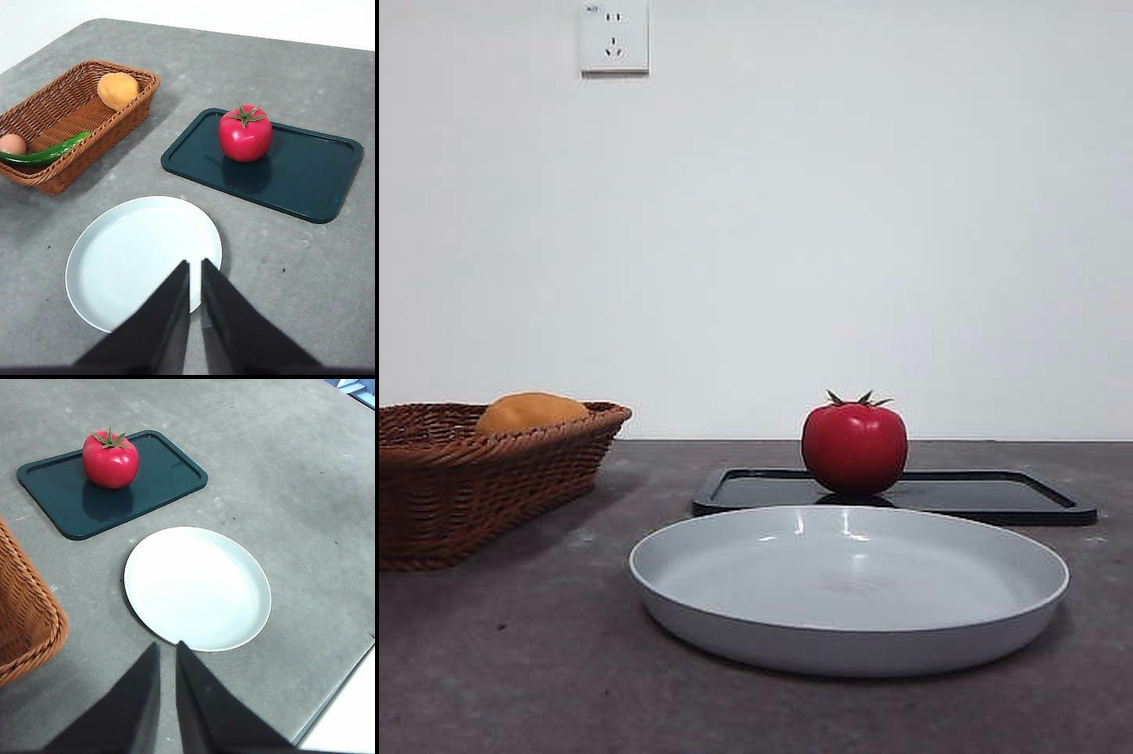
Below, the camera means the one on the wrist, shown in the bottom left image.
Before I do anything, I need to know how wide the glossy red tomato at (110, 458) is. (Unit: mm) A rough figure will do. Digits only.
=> 80
